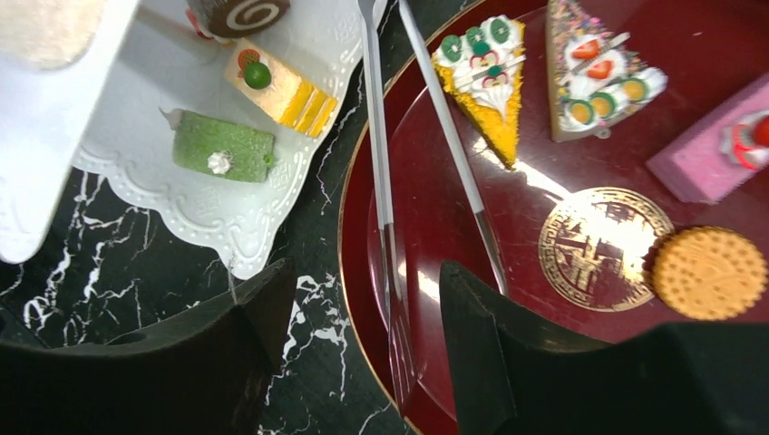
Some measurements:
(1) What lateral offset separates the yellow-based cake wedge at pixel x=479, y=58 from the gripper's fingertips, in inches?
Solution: 2.2 inches right
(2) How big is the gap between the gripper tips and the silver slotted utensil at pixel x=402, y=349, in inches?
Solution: roughly 4.9 inches
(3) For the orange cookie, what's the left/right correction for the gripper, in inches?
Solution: 6.8 inches right
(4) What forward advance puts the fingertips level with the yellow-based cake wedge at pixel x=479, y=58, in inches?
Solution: roughly 4.0 inches
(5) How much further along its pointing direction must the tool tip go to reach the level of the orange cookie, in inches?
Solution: roughly 0.9 inches
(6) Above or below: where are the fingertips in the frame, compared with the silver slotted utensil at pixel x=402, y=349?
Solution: above
